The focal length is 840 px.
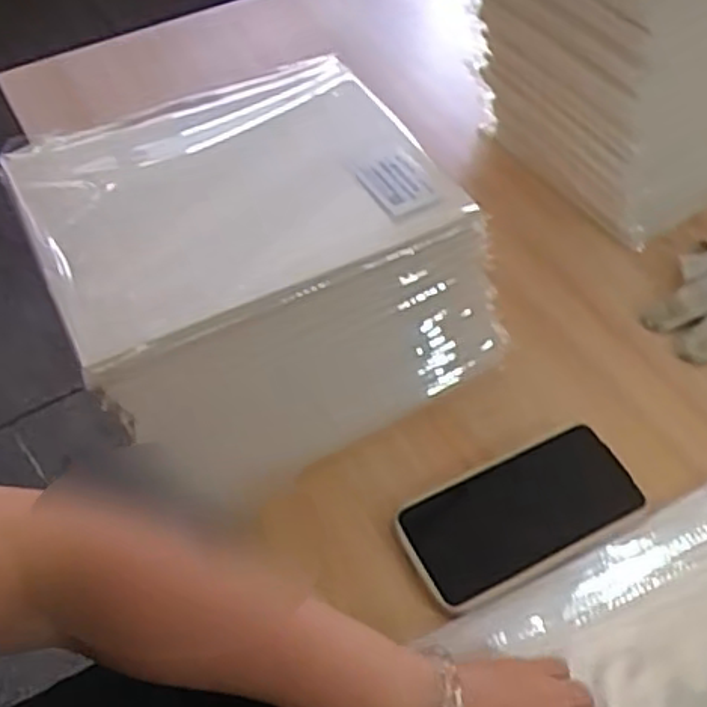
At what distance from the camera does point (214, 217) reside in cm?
52.6

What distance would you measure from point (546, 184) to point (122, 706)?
539mm

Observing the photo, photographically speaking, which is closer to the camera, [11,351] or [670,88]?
[670,88]

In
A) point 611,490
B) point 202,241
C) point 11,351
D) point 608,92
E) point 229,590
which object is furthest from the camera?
point 11,351

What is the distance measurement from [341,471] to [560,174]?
0.33 m

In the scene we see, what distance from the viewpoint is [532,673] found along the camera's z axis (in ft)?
1.48

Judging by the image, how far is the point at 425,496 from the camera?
1.889 feet

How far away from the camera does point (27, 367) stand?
1.64 meters

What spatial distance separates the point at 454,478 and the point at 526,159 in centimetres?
33.0

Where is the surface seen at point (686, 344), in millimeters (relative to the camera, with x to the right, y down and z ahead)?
(261, -7, 668)

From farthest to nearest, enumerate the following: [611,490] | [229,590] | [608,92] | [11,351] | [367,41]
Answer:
[11,351] → [367,41] → [608,92] → [611,490] → [229,590]

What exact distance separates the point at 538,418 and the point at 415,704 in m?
0.27

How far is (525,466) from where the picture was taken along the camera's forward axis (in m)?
0.59

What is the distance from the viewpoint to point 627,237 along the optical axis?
715mm

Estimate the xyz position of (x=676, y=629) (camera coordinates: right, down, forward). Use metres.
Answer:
(0.202, 0.172, 0.535)

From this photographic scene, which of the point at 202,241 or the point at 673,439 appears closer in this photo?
the point at 202,241

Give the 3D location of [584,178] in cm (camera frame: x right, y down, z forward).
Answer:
(19.3, -14.7, 70.9)

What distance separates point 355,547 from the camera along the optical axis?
0.56m

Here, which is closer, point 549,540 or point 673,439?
point 549,540

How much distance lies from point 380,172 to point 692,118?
28.3cm

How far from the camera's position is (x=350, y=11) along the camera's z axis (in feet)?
3.12

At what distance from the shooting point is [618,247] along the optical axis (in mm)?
714

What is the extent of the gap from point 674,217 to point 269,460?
1.356 ft
